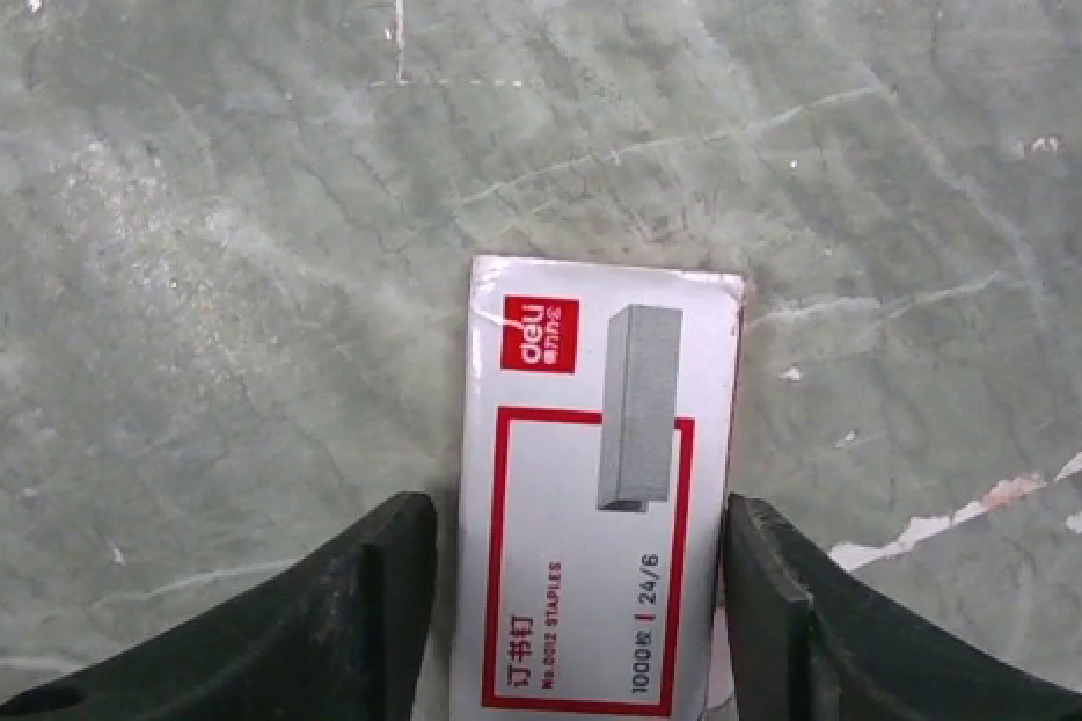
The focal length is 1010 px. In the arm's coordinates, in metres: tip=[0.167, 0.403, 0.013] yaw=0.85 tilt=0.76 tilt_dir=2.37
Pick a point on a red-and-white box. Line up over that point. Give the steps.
Red-and-white box: at (601, 341)
Spot straight below the gripper: (577, 522)
Offset right in the picture ≈ 0.003 m
Offset up in the picture ≈ 0.027 m
Picture right, in the arm's axes = (cos(yaw), sin(yaw)) = (cos(0.85), sin(0.85)) = (0.660, 0.751)
Picture up, in the arm's axes = (-sin(yaw), cos(yaw)) = (-0.751, 0.660)
Move = offset right × picture right + offset up × picture up = 0.003 × (0.660, 0.751) + 0.027 × (-0.751, 0.660) = (-0.018, 0.020) m
Goal = tip + move = (0.167, 0.403) + (-0.018, 0.020) = (0.149, 0.423) m
Distance to move = √((-0.018)² + 0.020²) = 0.027 m
Lined up before moving (within 0.02 m)? 0.027 ≥ 0.02, so no
